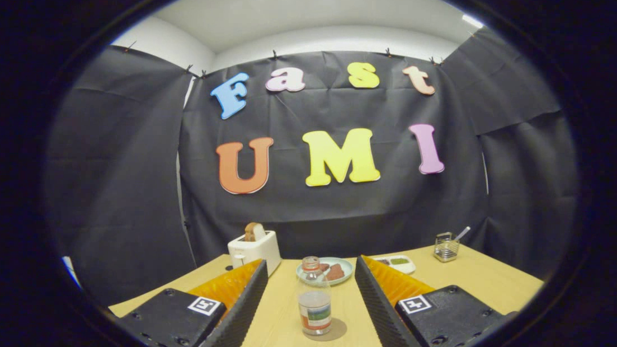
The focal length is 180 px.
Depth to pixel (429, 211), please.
About 71.8 centimetres.
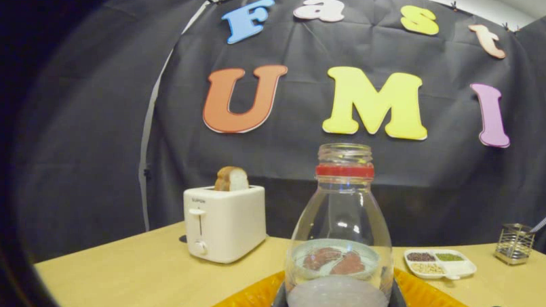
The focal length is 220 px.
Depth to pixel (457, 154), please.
About 51.8 centimetres.
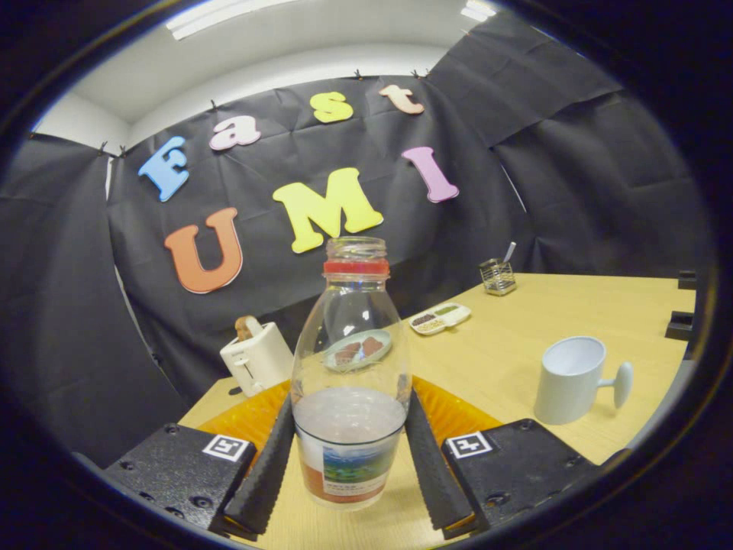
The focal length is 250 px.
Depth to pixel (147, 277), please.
About 69.1 centimetres.
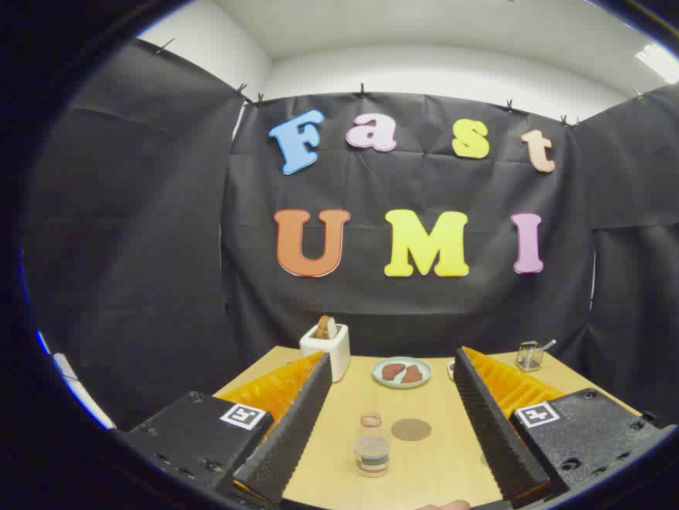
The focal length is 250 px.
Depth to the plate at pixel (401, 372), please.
About 72.8 centimetres.
